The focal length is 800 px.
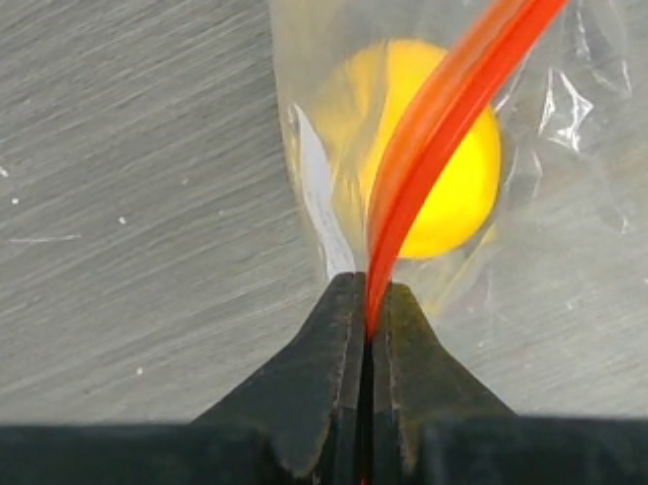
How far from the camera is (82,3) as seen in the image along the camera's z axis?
1.223 ft

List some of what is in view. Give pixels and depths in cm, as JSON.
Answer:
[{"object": "yellow fruit", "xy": [462, 183], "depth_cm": 29.4}, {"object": "zip-top bag", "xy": [620, 139], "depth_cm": 33.1}]

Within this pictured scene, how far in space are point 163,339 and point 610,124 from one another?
227mm

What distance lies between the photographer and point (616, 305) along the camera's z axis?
0.341 metres

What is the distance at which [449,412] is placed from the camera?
0.277 ft

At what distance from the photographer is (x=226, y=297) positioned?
0.378 meters

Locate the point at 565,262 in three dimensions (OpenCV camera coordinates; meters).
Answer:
(0.106, 0.009, 0.343)

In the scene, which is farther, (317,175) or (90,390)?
(90,390)

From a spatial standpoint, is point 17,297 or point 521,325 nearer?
point 521,325

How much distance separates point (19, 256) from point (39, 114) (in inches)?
2.76

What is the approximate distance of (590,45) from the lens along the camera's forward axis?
0.328 m

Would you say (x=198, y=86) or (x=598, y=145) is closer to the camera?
(x=598, y=145)

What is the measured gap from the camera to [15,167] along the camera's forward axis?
0.391 meters

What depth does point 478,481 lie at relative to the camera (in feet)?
0.109

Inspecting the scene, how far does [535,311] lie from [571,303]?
16 mm

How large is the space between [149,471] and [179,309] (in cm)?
35.5

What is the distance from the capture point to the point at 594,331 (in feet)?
1.130

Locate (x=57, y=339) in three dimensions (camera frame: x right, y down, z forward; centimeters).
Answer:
(-12.9, 4.7, 39.9)
